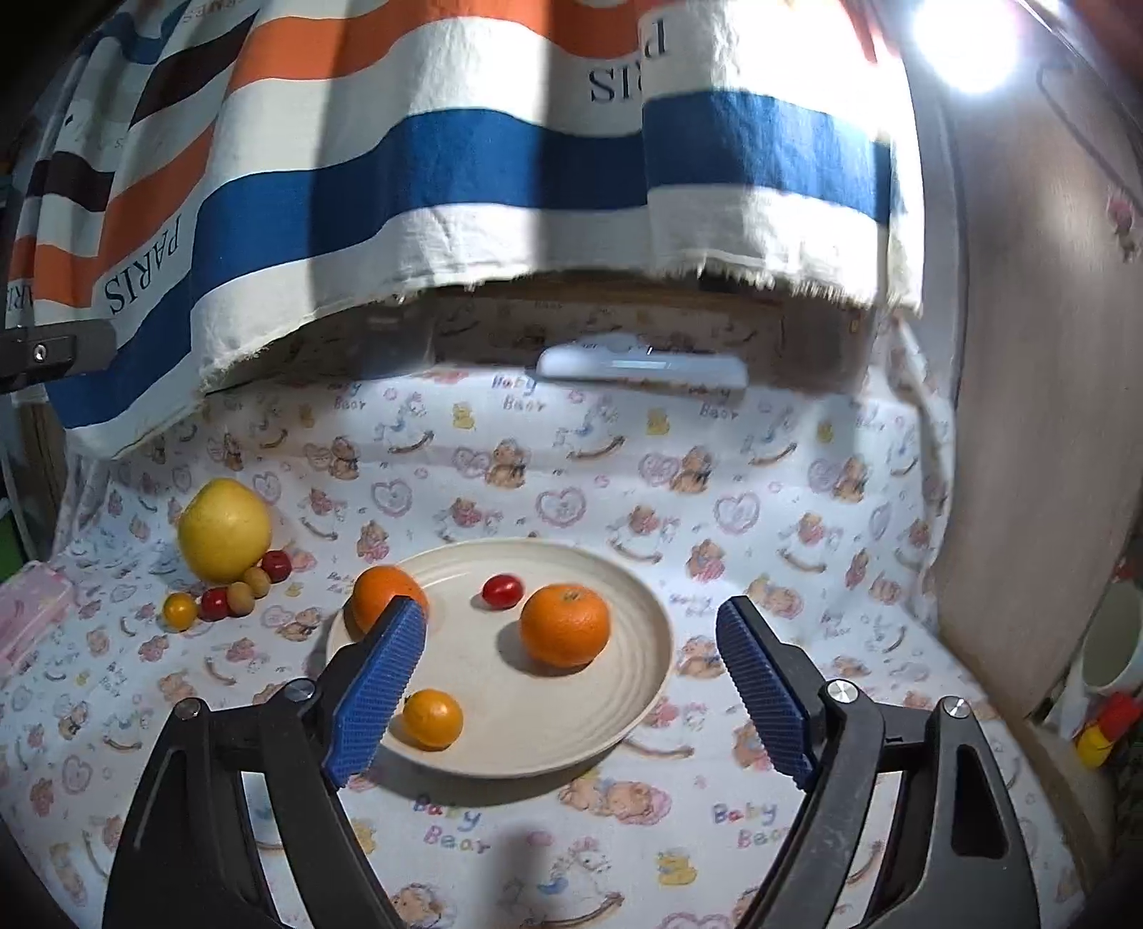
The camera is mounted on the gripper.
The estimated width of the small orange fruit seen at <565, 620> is 5 cm.
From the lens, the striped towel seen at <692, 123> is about 18 cm away.
